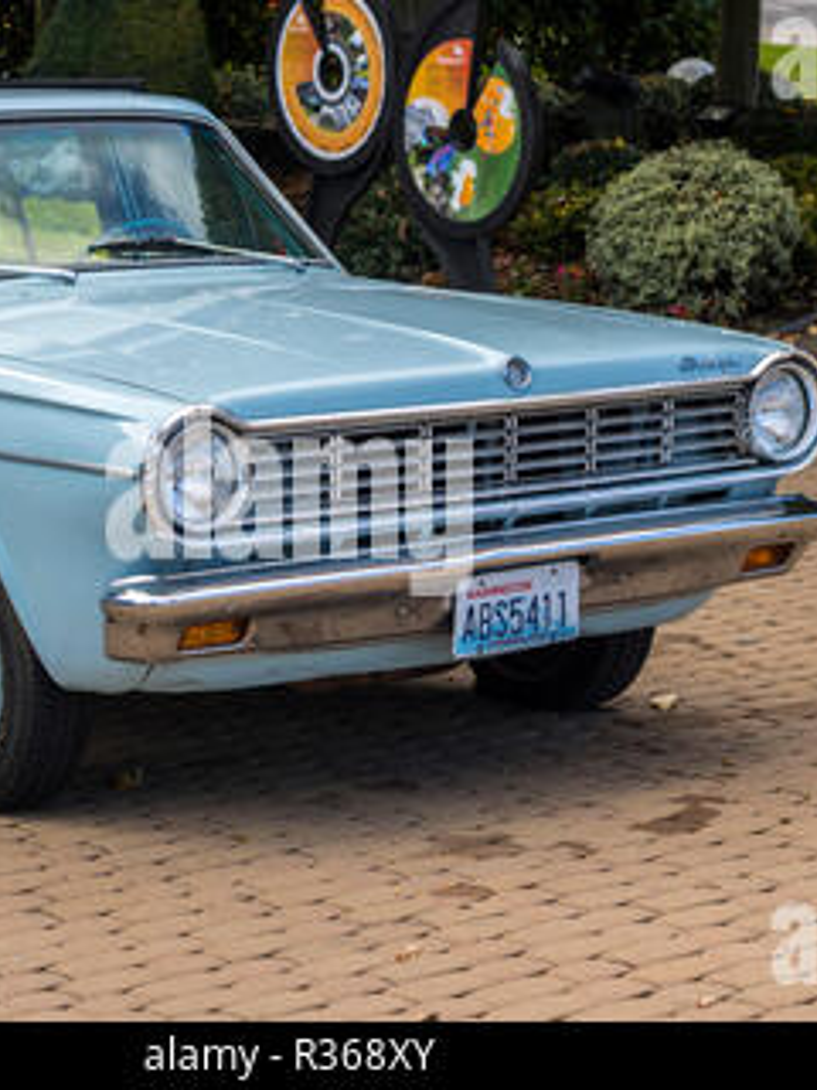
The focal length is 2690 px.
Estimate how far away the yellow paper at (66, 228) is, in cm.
752.3
